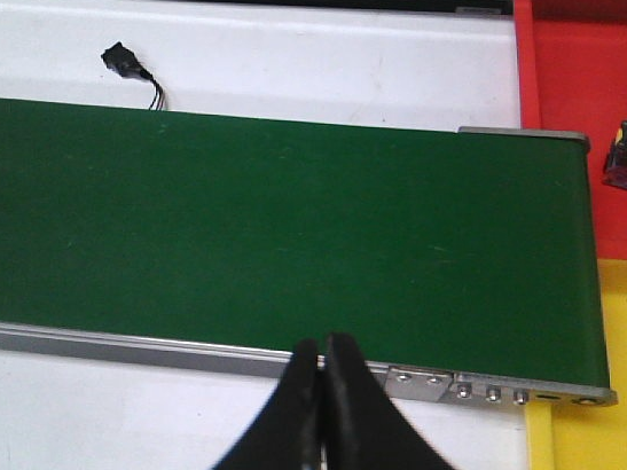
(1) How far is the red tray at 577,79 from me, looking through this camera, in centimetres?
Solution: Looks like 44.4 centimetres.
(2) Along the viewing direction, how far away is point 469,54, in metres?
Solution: It's about 0.464 metres away.
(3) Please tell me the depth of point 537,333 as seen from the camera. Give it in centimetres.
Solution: That's 29.4 centimetres.
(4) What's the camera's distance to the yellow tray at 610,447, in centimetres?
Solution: Somewhere near 32.8 centimetres.
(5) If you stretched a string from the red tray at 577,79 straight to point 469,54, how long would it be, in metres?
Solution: Around 0.086 metres.
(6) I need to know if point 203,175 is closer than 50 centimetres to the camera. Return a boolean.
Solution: true
